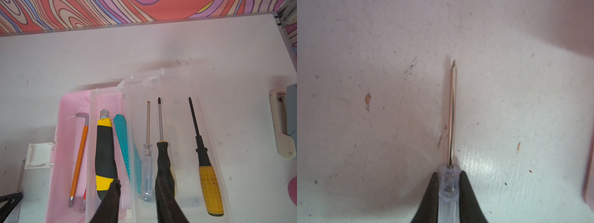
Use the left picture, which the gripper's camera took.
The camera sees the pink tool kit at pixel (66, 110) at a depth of 323 mm.
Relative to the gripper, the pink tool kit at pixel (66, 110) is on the left.
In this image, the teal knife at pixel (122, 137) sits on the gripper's left.
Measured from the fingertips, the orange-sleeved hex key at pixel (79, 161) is 274 mm away.
